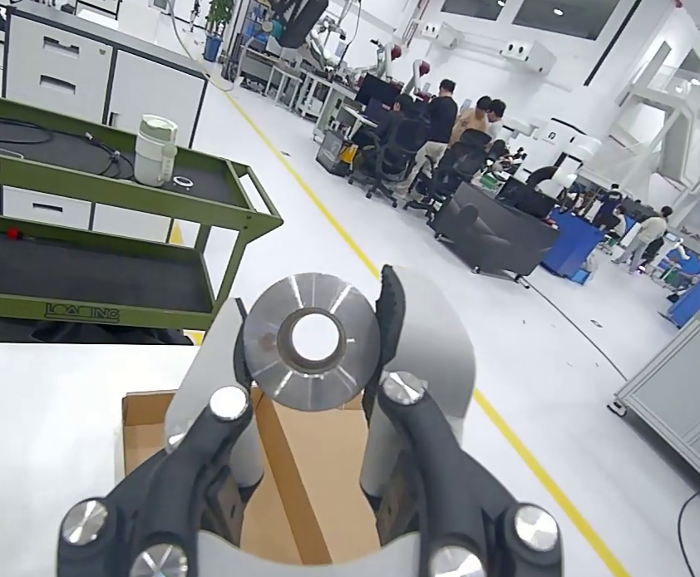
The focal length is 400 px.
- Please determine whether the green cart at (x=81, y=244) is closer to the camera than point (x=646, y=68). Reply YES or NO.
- YES.
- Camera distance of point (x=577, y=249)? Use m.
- Approximately 4.854 m.
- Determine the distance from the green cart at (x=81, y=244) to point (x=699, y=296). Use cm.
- About 700.5 cm apart.
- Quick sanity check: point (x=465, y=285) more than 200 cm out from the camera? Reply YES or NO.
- YES.
